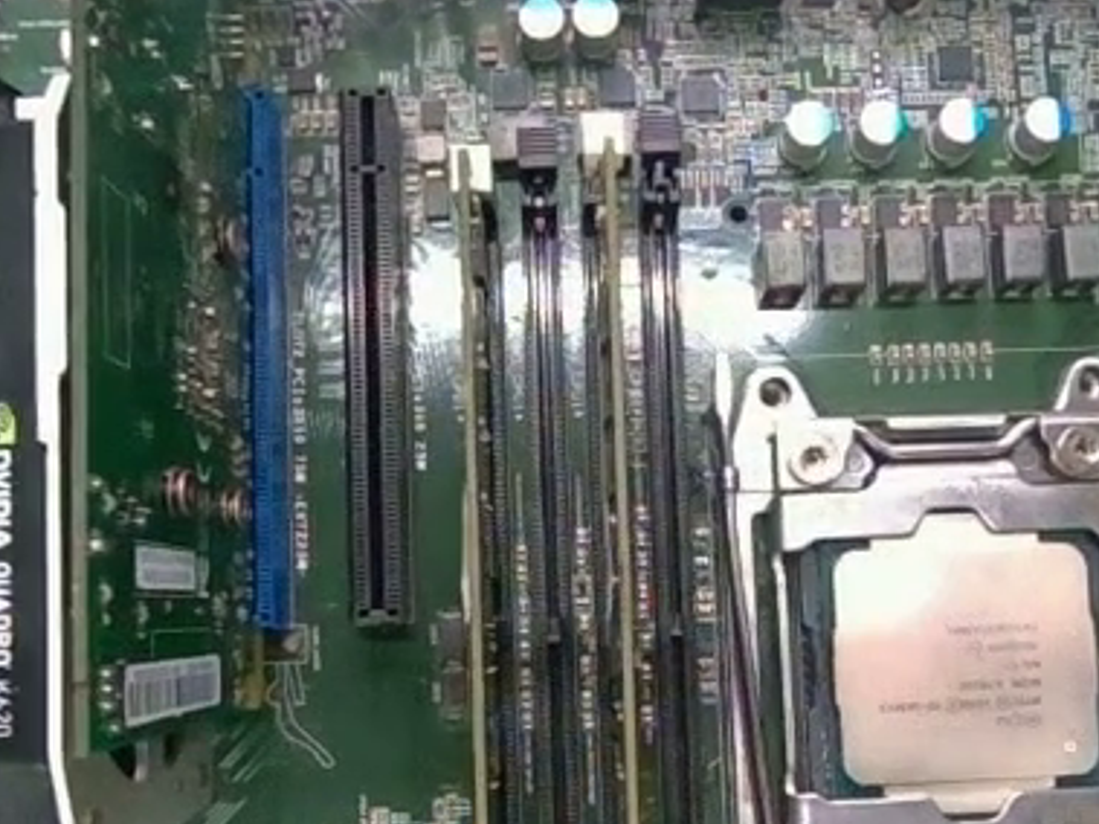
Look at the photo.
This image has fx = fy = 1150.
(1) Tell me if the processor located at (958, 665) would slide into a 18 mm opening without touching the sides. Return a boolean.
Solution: False
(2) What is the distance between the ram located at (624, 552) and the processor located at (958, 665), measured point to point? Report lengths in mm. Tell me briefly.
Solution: The ram located at (624, 552) and the processor located at (958, 665) are 58 mm apart.
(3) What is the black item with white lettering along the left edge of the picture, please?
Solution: An NVIDIA Quadro graphics card.
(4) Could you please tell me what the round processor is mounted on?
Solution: It's square-shaped, mounted on a motherboard.
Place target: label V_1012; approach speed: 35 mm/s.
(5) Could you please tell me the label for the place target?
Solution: The place target's label is V_1012.
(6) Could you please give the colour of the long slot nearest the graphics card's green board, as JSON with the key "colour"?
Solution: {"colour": "blue"}
